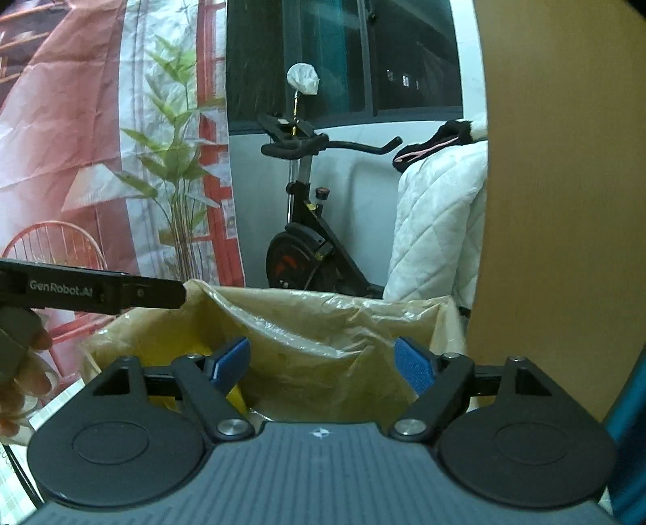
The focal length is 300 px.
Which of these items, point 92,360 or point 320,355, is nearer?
point 92,360

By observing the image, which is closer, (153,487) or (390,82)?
(153,487)

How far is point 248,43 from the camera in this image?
4.402 feet

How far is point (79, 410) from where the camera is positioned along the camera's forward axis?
4.8cm

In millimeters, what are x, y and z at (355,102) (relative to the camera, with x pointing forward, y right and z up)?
(1367, 186, 841)

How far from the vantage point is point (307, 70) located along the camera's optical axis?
4.546 ft

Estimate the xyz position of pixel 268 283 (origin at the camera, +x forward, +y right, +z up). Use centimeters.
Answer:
(151.7, -25.7, -8.1)

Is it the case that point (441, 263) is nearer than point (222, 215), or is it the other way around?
point (441, 263)

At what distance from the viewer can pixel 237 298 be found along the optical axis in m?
0.336

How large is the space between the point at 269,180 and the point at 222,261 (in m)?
0.620

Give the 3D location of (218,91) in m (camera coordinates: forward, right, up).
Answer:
(0.890, -0.355, 0.620)

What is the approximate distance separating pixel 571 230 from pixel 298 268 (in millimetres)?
1060

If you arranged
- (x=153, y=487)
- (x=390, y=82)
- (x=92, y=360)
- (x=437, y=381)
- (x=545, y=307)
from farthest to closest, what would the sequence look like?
(x=390, y=82) > (x=545, y=307) > (x=92, y=360) > (x=437, y=381) > (x=153, y=487)

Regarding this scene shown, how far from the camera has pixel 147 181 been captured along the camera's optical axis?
82.8 cm

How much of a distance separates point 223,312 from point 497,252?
386 mm

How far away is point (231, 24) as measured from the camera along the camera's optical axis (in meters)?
1.229

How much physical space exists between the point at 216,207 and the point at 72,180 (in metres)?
0.527

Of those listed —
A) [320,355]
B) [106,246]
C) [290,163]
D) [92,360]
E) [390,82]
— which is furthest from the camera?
[290,163]

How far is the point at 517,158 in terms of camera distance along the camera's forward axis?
0.327m

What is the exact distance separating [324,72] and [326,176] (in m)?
0.665

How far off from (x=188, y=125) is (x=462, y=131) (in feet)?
2.732

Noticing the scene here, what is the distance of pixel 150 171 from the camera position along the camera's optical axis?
0.825 metres

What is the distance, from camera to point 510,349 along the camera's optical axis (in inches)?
16.06
